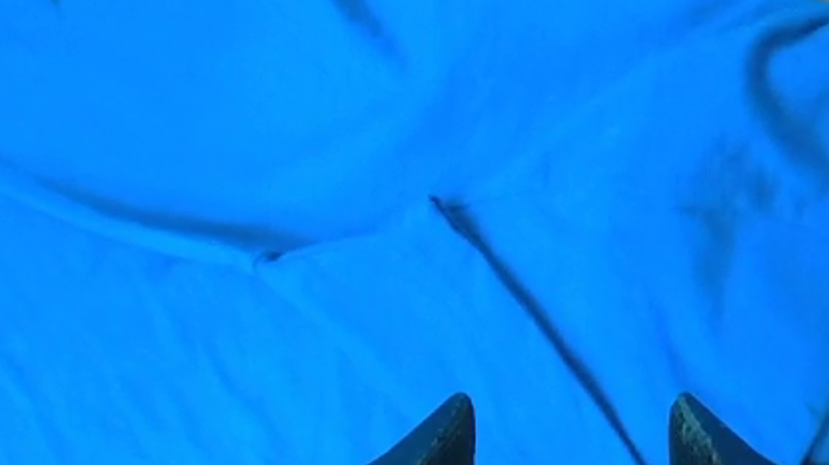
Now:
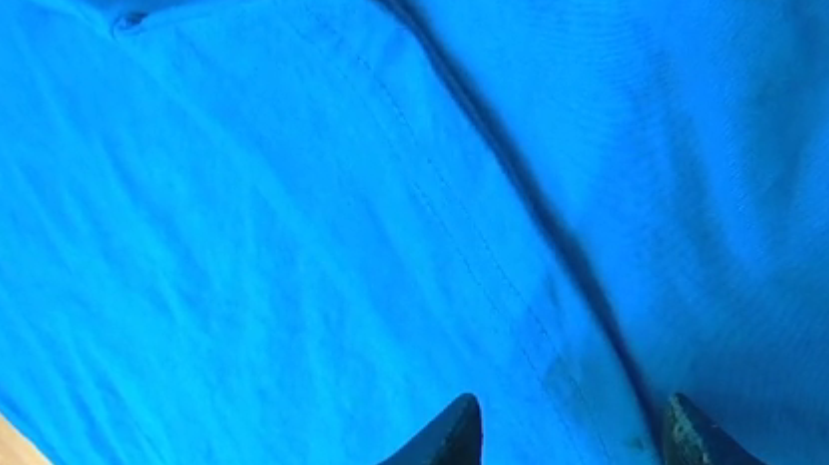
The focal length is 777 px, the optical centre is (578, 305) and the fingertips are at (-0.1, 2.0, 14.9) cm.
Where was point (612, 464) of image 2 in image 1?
out of view
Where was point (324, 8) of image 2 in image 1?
[419, 236]
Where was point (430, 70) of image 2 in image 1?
[490, 267]
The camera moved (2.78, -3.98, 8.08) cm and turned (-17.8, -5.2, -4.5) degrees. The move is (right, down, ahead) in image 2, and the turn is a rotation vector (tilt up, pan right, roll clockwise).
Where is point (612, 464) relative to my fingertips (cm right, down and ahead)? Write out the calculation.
Same point in image 1: out of view, so can't triangulate
Depth: about 16.0 cm
Right of the camera = (x - centre x) * depth / focal length = (612 - 578) * 16.0 / 777 = 0.7 cm
Down from the camera = (y - centre y) * depth / focal length = (464 - 305) * 16.0 / 777 = 3.3 cm
From the fingertips = (right, down, depth) - fingertips = (0.7, 3.3, 16.0) - (-0.1, 2.0, 14.9) = (0.8, 1.3, 1.1) cm
Between the fingers? maybe
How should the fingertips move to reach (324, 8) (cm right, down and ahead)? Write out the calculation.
Same point in image 1: (419, 236)
Lens distortion: small
Corrected for the turn = (419, 236) rotated by (17.8, 5.2, 4.5) degrees = (498, -30)
Disparity in x = 498 - 324 = 174 px
Pixels from centre = 498 - 578 = -80 px
Depth = (focal length * move right - pixels from centre * move ahead) / disparity = (777 * 2.78 - (-80) * 8.08) / 174 = (2160.06 - (-646.4)) / 174 = 2806.46 / 174 = 16.1 cm
Right of the camera = (x - centre x) * depth / focal length = (324 - 578) * 16.1 / 777 = -5.3 cm
Down from the camera = (y - centre y) * depth / focal length = (8 - 305) * 16.1 / 777 = -6.2 cm
From the fingertips = (right, down, depth) - fingertips = (-5.3, -6.2, 16.1) - (-0.1, 2.0, 14.9) = (-5.2, -8.2, 1.2) cm
Between the fingers? no
